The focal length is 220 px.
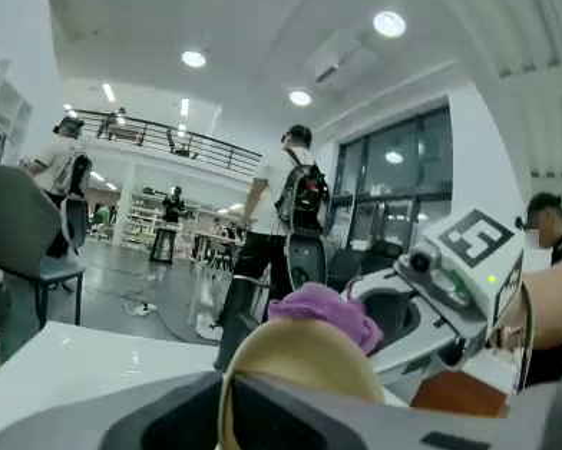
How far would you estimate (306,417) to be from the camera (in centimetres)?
5.5

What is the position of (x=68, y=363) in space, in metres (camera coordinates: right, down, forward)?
(-0.285, 0.184, 0.162)

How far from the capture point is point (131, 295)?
156.2 cm

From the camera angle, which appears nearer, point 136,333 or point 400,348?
point 400,348

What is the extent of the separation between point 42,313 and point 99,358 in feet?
2.323

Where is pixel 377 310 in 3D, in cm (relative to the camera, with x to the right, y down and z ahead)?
(9.4, 7.6, 19.4)

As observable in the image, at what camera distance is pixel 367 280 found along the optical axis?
21.2 cm

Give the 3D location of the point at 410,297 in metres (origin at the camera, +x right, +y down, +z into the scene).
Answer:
(0.123, 0.061, 0.187)

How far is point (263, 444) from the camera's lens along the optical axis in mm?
63

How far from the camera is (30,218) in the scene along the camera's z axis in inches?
16.30

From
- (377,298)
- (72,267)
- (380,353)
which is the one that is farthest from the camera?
(72,267)

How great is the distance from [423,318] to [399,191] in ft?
16.461

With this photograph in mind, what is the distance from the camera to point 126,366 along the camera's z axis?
220 millimetres

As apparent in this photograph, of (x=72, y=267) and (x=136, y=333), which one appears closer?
(x=72, y=267)

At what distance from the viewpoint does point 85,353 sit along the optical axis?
19.8 centimetres

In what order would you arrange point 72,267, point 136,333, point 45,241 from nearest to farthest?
point 45,241 < point 72,267 < point 136,333

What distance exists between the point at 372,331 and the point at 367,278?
73mm

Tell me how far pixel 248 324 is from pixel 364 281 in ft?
0.579

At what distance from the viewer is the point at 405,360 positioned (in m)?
0.130

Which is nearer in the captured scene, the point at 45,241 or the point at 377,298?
the point at 377,298

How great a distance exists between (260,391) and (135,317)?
1.654 m

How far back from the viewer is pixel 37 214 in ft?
1.411
